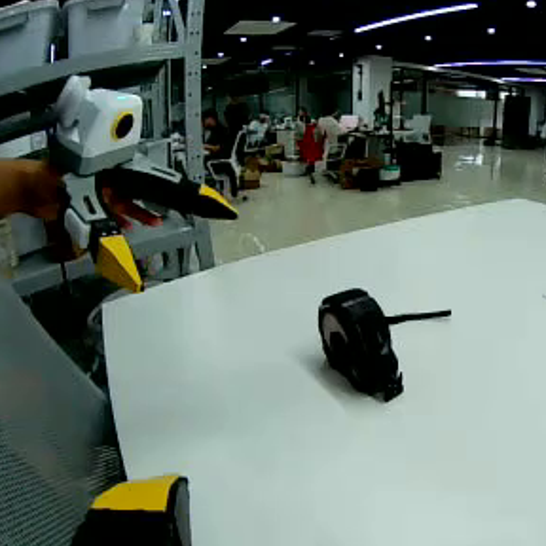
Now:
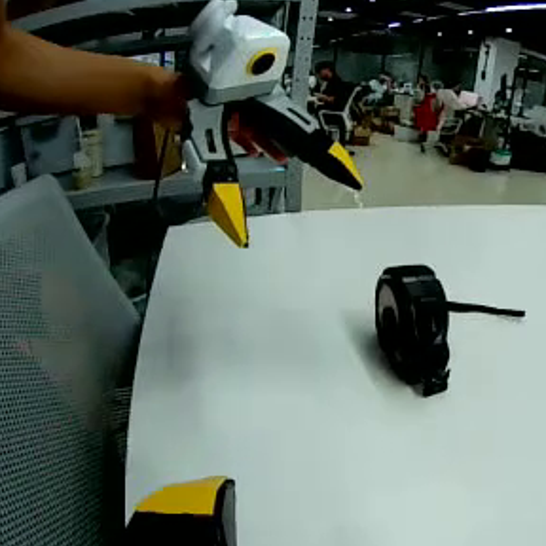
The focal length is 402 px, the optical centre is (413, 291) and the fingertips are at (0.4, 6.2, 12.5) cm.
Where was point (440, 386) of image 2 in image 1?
[397, 390]
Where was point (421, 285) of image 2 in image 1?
[361, 306]
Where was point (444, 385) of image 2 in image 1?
[400, 388]
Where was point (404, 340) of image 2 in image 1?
[356, 357]
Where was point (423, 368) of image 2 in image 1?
[378, 377]
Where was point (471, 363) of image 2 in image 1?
[417, 365]
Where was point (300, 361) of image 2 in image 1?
[260, 397]
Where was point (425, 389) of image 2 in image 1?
[385, 395]
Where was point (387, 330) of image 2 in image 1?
[337, 352]
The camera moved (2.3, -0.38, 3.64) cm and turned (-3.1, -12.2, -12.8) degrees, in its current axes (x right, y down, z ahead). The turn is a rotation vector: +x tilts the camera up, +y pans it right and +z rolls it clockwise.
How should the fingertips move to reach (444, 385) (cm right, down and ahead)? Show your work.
Same point in image 1: (400, 388)
Lens distortion: small
With the camera's turn undone = (400, 388) rotated by (3.1, 12.2, 12.8) degrees = (466, 371)
Parallax in x = 466 − 444 = 22 px
Pixels from centre = 466 − 413 = 53 px
Depth = (focal length × move right − pixels from centre × move ahead) / parallax = (402 × 2.3 − 53 × 3.64) / 22 = (924.6 − 192.92) / 22 = 731.68 / 22 = 33.3 cm
Right of the camera ≈ 2.6 cm
Down from the camera ≈ 8.0 cm
From the fingertips = (right, down, depth) − fingertips = (2.6, 8.0, 33.3) − (0.4, 6.2, 12.5) = (2.2, 1.8, 20.8) cm
Between the fingers? no
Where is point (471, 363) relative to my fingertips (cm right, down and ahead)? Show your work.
Same point in image 1: (417, 365)
Lens distortion: small
With the camera's turn undone = (417, 365) rotated by (3.1, 12.2, 12.8) degrees = (488, 353)
Parallax in x = 488 − 471 = 17 px
Pixels from centre = 488 − 413 = 75 px
Depth = (focal length × move right − pixels from centre × move ahead) / parallax = (402 × 2.3 − 75 × 3.64) / 17 = (924.6 − 273) / 17 = 651.6 / 17 = 38.3 cm
Right of the camera = (x − centre x) × depth / focal length = (471 − 413) × 38.3 / 402 = 5.5 cm
Down from the camera = (y − centre y) × depth / focal length = (363 − 291) × 38.3 / 402 = 6.9 cm
From the fingertips = (right, down, depth) − fingertips = (5.5, 6.9, 38.3) − (0.4, 6.2, 12.5) = (5.1, 0.7, 25.8) cm
Between the fingers? no
